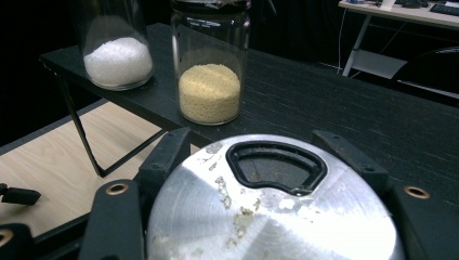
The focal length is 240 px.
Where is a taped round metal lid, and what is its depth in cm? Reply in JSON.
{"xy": [262, 199], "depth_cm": 6.3}
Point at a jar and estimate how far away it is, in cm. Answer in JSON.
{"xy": [209, 22], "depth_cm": 14.9}
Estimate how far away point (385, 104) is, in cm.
24.8
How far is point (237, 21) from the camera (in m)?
0.155
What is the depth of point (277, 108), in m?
0.228
